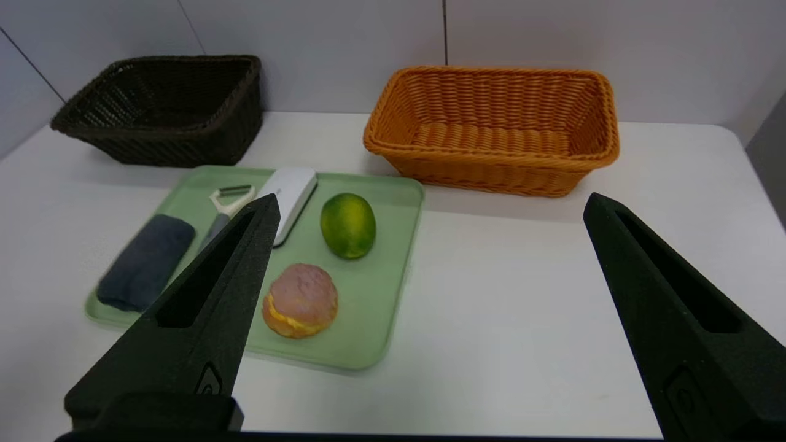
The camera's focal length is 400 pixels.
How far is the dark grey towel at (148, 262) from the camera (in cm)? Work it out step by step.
Actual span ≈ 12.2 cm
Edges: (115, 307), (180, 220)
Span in the image = √((180 − 115)² + (307 − 220)²) = 109 px
Distance from the camera = focal length × actual span / span in the image = 400 × 12.2 / 109 = 44.8 cm
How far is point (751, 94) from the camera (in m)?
0.513
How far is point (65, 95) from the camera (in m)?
0.815
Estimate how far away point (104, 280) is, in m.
0.446
